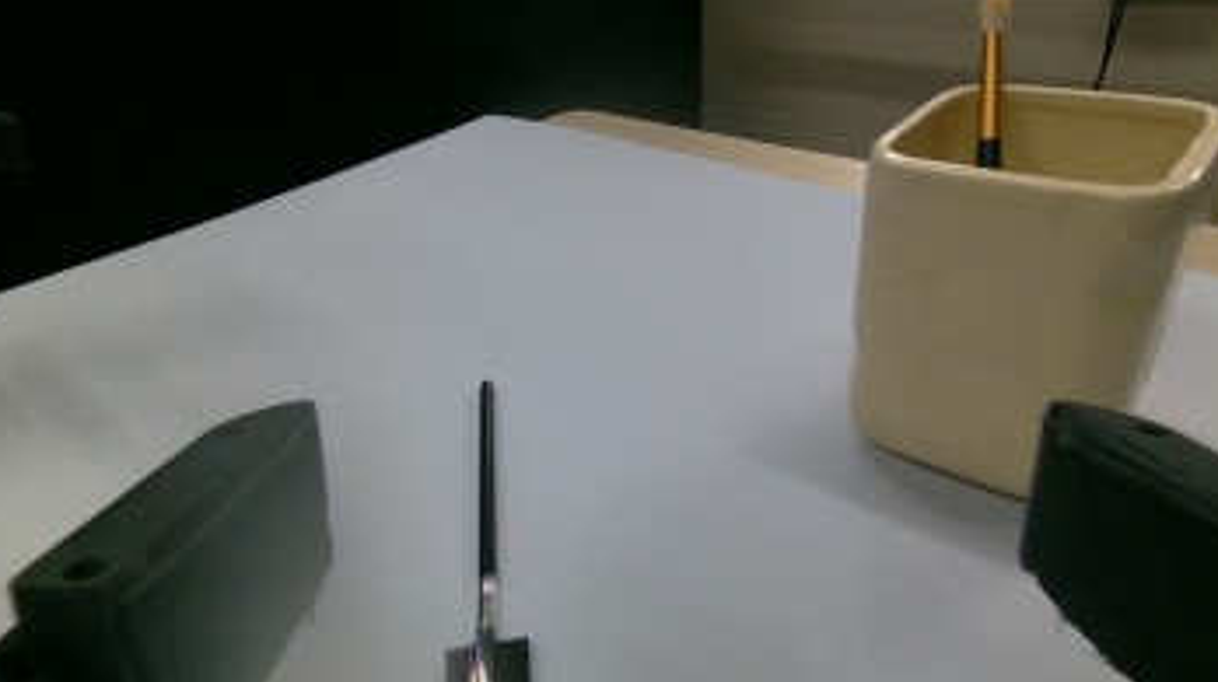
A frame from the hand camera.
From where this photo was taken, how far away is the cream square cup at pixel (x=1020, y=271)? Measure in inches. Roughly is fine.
The depth is 8in.
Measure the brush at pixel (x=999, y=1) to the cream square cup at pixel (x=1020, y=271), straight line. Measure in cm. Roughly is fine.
Best guess: 11cm.
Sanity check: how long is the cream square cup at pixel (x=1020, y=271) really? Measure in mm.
131mm.
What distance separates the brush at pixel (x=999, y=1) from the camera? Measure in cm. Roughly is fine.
25cm from the camera.
